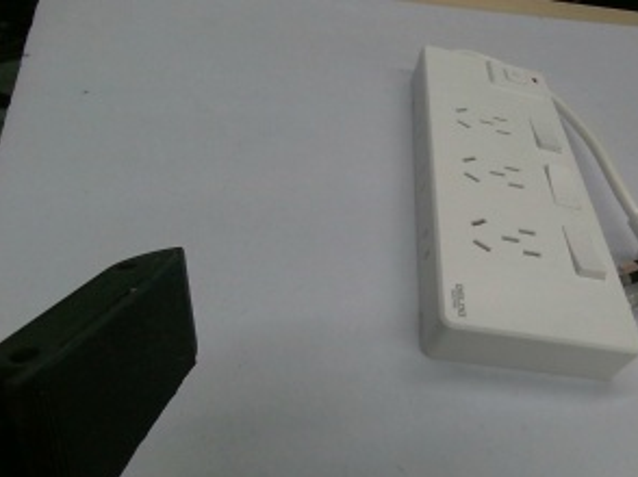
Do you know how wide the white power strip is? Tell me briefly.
Something like 9.0 cm.
